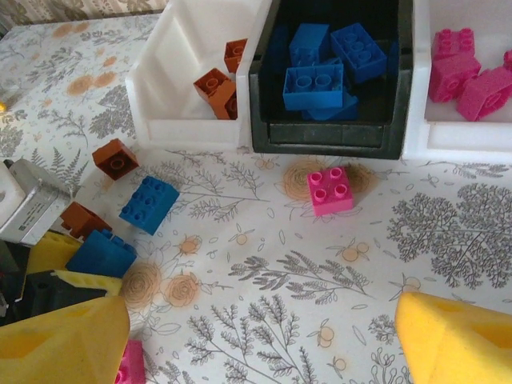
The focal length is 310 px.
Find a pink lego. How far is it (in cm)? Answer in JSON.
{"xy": [330, 187], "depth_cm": 25.0}
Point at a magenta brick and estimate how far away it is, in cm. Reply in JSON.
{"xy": [450, 74], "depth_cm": 25.6}
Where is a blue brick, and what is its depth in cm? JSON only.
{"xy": [146, 210], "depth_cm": 28.4}
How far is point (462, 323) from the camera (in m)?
0.070
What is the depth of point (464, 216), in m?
0.233
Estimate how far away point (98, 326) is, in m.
0.079
